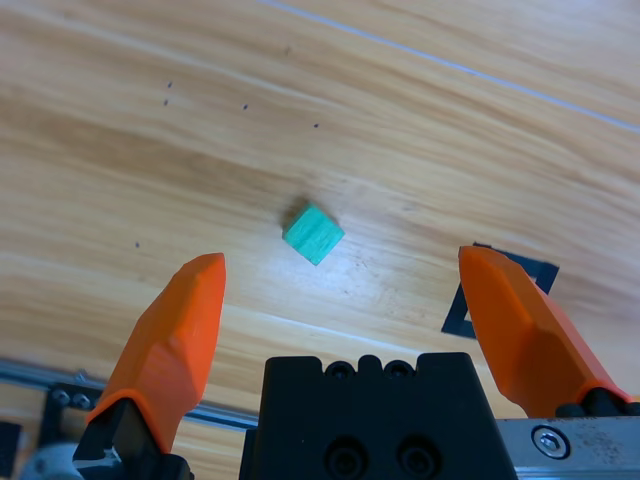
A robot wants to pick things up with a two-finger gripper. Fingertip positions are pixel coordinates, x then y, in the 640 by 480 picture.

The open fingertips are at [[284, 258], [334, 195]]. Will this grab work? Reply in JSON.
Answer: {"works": true}

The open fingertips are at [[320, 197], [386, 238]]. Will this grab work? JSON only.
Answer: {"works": false, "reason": "finger_hits_object"}

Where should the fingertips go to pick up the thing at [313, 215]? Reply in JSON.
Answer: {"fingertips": [[286, 208], [336, 250]]}

